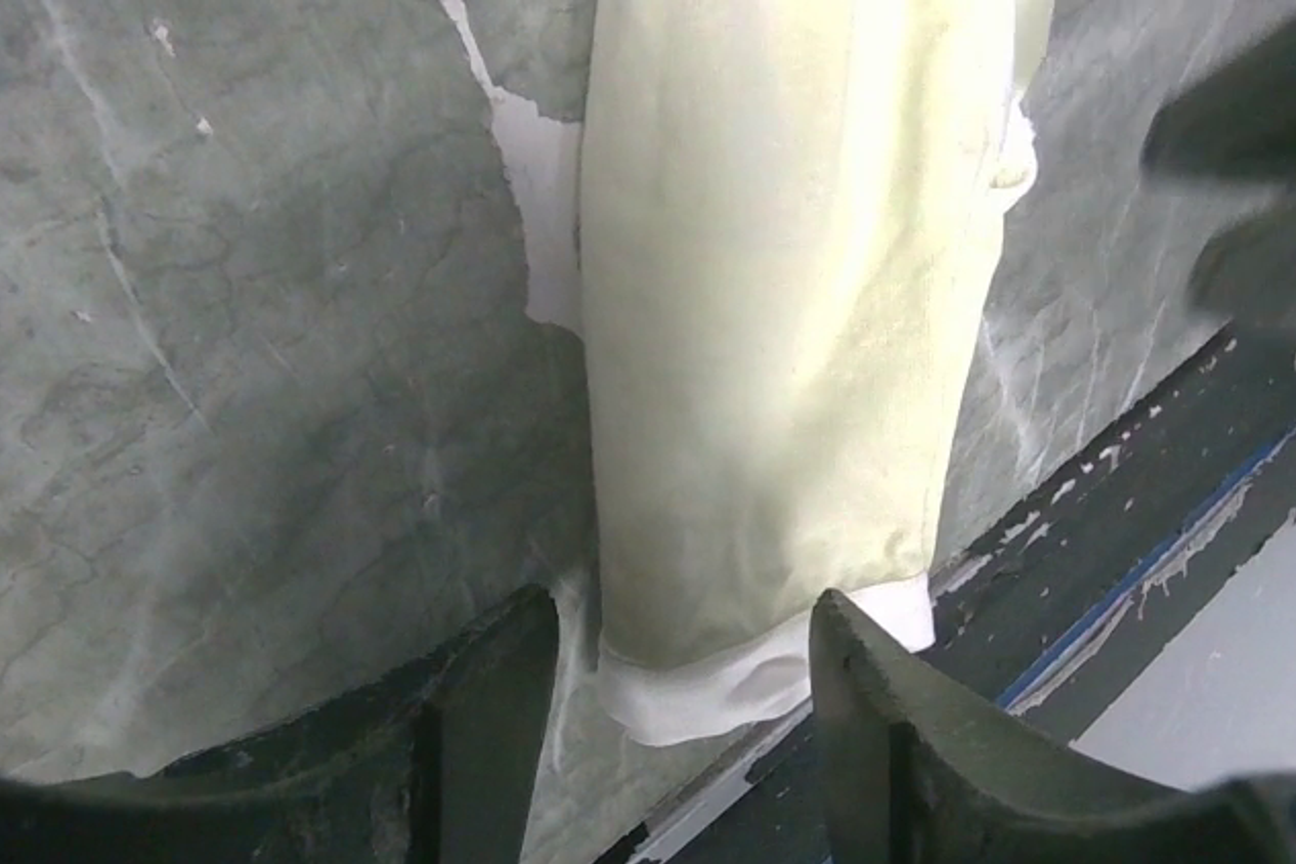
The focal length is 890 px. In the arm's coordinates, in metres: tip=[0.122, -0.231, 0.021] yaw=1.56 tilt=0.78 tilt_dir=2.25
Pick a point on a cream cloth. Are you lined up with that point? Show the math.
Cream cloth: pixel (805, 154)
Where the gripper would land if lowered vertically: (673, 600)
Gap right in the image ≈ 0.016 m
Gap up in the image ≈ 0.070 m
Image right, in the arm's axes = (cos(yaw), sin(yaw)) = (cos(1.56), sin(1.56)) = (0.011, 1.000)
Image up, in the arm's axes = (-sin(yaw), cos(yaw)) = (-1.000, 0.011)
Move = gap right * image right + gap up * image up = 0.016 * (0.011, 1.000) + 0.070 * (-1.000, 0.011) = (-0.070, 0.017) m
Goal = tip + move = (0.122, -0.231) + (-0.070, 0.017) = (0.052, -0.214) m
Distance to move = sqrt((-0.070)^2 + 0.017^2) = 0.072 m
Lined up (within 0.02 m)? 0.072 >= 0.02, so no
